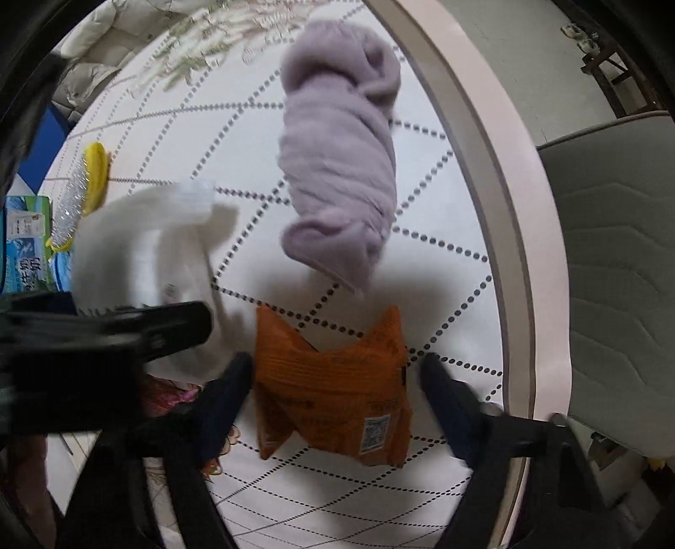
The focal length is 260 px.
* **estimated depth of the surface at (x=449, y=189):** 161 millimeters
* **the surface at (x=413, y=115) depth (from camera):** 154 millimeters
* **the surface at (x=276, y=259) camera range:** 190 millimeters
* **more distant of the surface at (x=184, y=270) / the surface at (x=255, y=447):** the surface at (x=255, y=447)
* **the surface at (x=480, y=346) depth:** 173 millimeters
